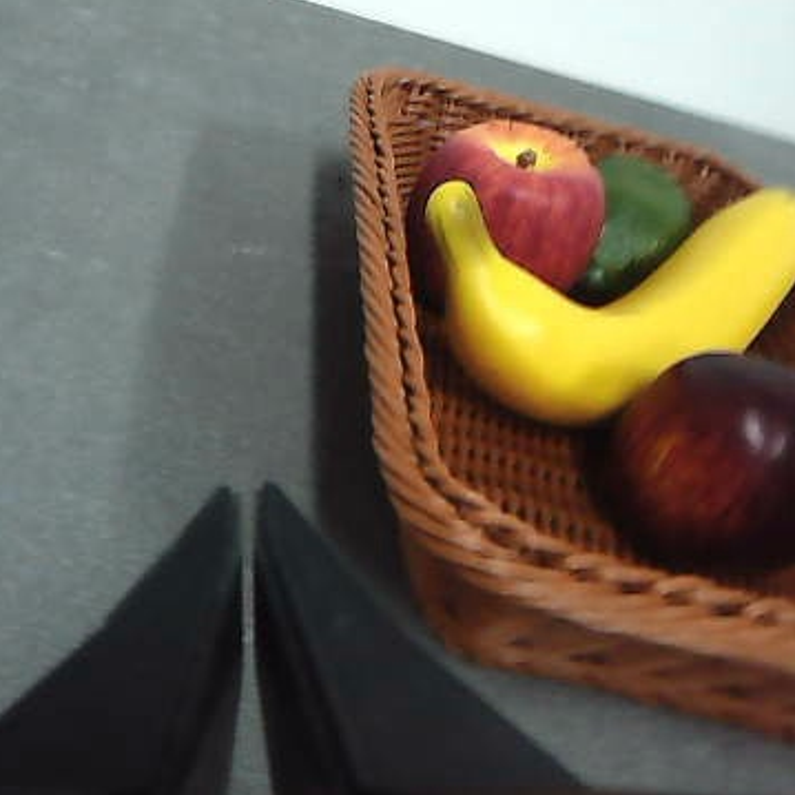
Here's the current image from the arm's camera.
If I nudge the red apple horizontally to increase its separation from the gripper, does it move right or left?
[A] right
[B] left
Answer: A
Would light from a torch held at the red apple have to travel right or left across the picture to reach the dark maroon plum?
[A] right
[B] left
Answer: A
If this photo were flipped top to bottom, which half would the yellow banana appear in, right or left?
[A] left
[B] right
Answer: B
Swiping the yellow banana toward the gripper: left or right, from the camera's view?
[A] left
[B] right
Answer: A
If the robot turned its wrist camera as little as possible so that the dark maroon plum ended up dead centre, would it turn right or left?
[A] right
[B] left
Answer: A
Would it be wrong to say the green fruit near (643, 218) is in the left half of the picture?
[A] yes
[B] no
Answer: A
